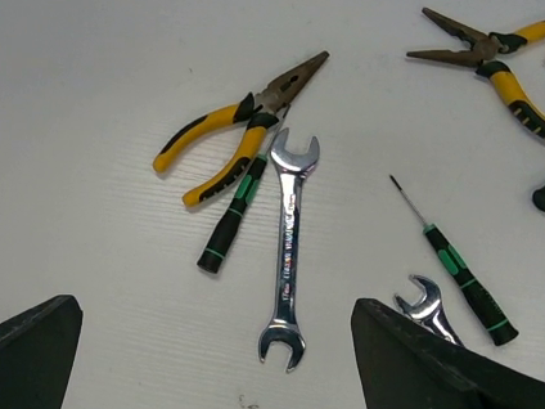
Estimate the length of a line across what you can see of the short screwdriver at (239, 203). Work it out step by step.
Actual size ≈ 14.6 cm
Edges: (206, 271), (288, 105)
Apparent size = √((288 − 206)² + (271 − 105)²) = 185 px
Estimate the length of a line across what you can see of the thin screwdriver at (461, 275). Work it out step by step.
Actual size ≈ 14.5 cm
Edges: (389, 175), (509, 341)
Apparent size = √((509 − 389)² + (341 − 175)²) = 205 px
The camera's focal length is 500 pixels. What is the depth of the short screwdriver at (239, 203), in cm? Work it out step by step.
Distance = focal length × actual size / apparent size = 500 × 14.6 / 185 = 39.5 cm
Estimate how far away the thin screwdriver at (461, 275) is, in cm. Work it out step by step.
Distance = focal length × actual size / apparent size = 500 × 14.5 / 205 = 35.4 cm
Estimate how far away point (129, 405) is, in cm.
36.4
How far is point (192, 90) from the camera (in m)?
0.402
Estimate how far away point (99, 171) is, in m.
0.395
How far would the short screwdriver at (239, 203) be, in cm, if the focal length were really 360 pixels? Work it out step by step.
Distance = focal length × actual size / apparent size = 360 × 14.6 / 185 = 28.4 cm
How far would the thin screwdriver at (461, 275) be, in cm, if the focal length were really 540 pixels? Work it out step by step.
Distance = focal length × actual size / apparent size = 540 × 14.5 / 205 = 38.2 cm
